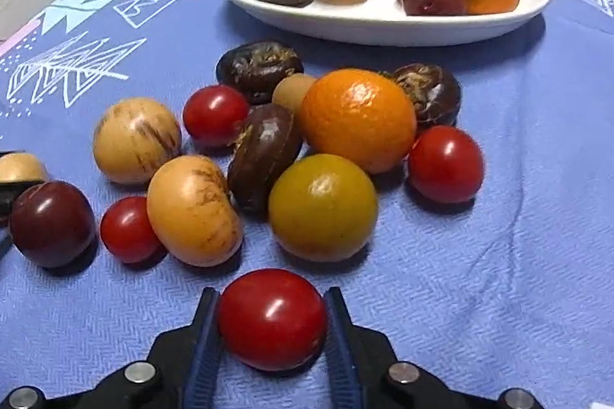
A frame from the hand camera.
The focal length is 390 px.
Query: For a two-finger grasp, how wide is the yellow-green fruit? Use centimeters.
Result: Approx. 3.7 centimetres
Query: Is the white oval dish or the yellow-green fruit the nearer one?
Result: The yellow-green fruit
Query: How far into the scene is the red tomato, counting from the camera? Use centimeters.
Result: Approx. 10.3 centimetres
